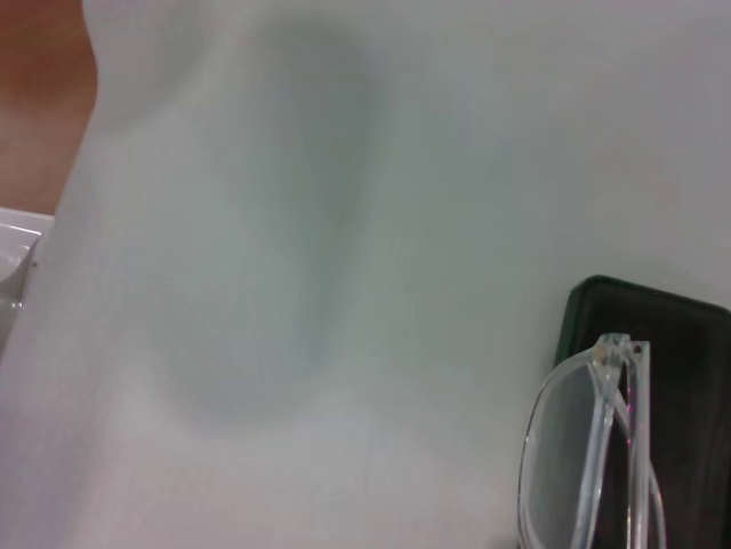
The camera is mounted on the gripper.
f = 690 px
the dark case depth (from camera): 0.27 m
viewer distance to the surface at (426, 216): 0.30 m
the surface at (99, 492) depth: 0.26 m
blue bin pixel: Blue bin not found
